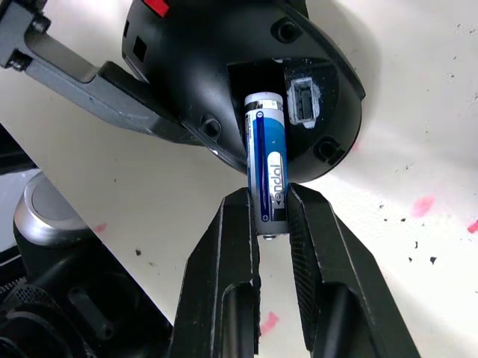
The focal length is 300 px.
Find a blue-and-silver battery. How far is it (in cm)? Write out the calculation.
Pixel: (264, 106)
Endpoints: (263, 92), (271, 237)
Apparent size = √((271 − 263)² + (237 − 92)²) = 145 px
Physical size ≈ 4.6 cm
Distance = focal length × physical size ÷ apparent size = 300 × 4.6 ÷ 145 = 9.5 cm
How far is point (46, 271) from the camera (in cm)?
27.4
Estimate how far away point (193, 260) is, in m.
0.066
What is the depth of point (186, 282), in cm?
6.1
